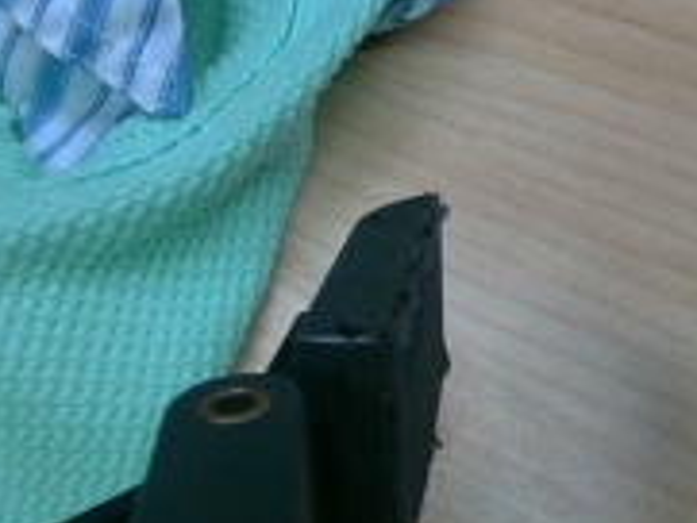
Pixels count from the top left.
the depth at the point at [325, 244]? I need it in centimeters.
roughly 14.0 cm
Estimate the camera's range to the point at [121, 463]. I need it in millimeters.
roughly 127 mm
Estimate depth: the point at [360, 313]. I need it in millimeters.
roughly 77 mm
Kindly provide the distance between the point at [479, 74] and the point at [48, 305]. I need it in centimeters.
roughly 7.9 cm
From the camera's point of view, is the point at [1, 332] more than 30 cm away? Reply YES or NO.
NO
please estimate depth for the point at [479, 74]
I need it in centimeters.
roughly 15.0 cm
